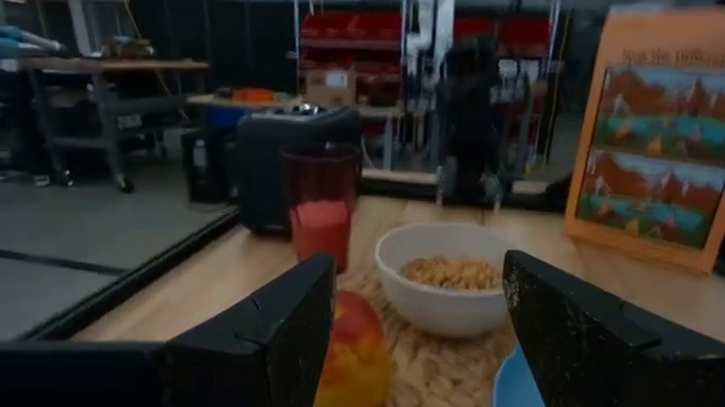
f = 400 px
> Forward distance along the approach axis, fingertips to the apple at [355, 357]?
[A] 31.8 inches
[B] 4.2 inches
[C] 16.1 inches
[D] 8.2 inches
B
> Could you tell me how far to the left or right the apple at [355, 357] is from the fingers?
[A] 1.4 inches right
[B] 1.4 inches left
B
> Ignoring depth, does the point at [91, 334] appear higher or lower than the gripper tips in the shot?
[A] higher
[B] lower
B
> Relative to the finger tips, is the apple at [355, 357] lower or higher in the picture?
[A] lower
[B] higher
A
